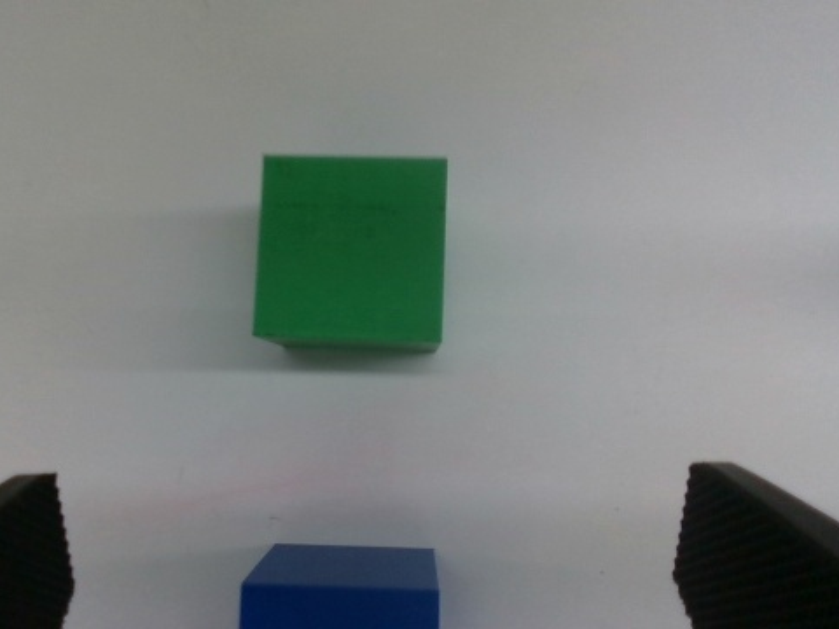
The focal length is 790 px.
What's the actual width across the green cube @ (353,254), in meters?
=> 0.048 meters
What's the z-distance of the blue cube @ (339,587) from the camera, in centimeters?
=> 19.4 centimeters
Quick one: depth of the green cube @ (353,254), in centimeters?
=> 20.0 centimeters
